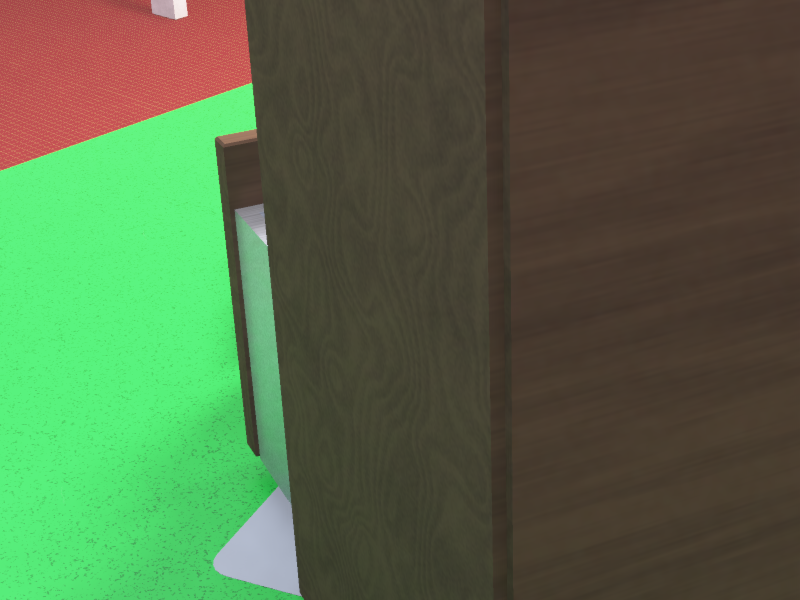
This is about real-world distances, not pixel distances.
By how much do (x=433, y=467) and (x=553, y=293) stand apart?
8.1cm

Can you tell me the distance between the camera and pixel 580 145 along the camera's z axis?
0.33 metres

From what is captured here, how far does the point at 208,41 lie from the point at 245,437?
114.23 inches

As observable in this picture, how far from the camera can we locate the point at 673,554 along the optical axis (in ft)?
1.33

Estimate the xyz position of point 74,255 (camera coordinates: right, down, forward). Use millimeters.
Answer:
(-198, -27, 881)

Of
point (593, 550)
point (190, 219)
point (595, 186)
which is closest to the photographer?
point (595, 186)

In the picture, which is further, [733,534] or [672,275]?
[733,534]

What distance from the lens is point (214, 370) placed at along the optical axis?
74.8 cm

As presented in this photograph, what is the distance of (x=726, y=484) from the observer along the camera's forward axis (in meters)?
0.40

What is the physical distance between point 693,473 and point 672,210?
8.2 cm

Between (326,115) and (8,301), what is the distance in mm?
457

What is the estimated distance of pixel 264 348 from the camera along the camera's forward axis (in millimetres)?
606

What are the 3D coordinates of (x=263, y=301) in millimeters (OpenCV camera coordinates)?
(-56, 1, 591)

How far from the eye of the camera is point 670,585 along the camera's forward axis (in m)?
0.41

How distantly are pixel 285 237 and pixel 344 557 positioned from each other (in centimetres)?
11.6

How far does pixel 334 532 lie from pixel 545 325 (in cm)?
19.1

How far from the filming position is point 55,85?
127.33 inches

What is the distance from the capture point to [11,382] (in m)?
0.75

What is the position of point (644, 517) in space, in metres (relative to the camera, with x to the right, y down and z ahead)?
(0.067, 0.059, 0.394)

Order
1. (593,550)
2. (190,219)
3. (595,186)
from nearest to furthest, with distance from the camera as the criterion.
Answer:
(595,186), (593,550), (190,219)

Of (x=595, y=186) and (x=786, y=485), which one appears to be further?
(x=786, y=485)

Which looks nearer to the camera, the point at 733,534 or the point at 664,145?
the point at 664,145

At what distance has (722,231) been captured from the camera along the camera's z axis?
36.3 cm
